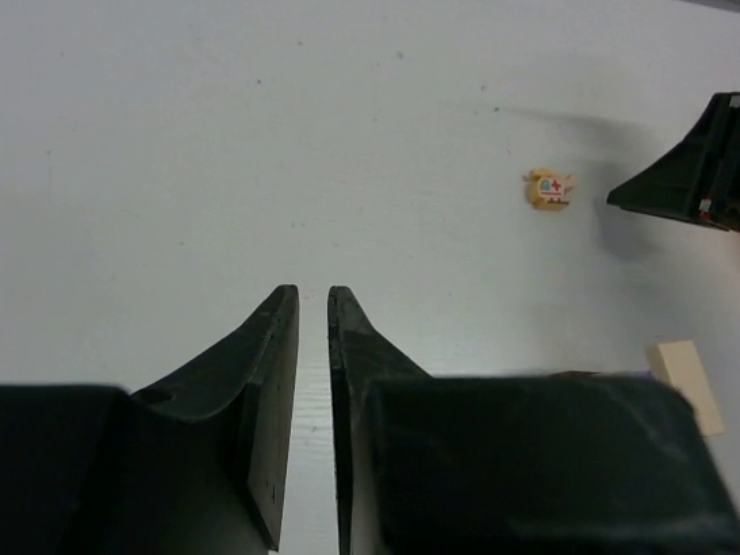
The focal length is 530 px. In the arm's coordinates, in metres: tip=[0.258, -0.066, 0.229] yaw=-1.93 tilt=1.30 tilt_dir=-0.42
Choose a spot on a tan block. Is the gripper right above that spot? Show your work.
Tan block: at (675, 364)
Where the gripper would land: (252, 393)
Error right in the image ~ 0.251 m
Error up in the image ~ 0.011 m
Image right, in the arm's axes = (cos(yaw), sin(yaw)) = (cos(-1.93), sin(-1.93)) = (-0.352, -0.936)
Image up, in the arm's axes = (-sin(yaw), cos(yaw)) = (0.936, -0.352)
Move = error right * image right + error up * image up = 0.251 * (-0.352, -0.936) + 0.011 * (0.936, -0.352) = (-0.078, -0.239) m
New position = tip + move = (0.258, -0.066) + (-0.078, -0.239) = (0.180, -0.305) m
Distance to move = sqrt((-0.078)**2 + (-0.239)**2) = 0.251 m
Lined up (within 0.02 m)? 0.251 >= 0.02, so no
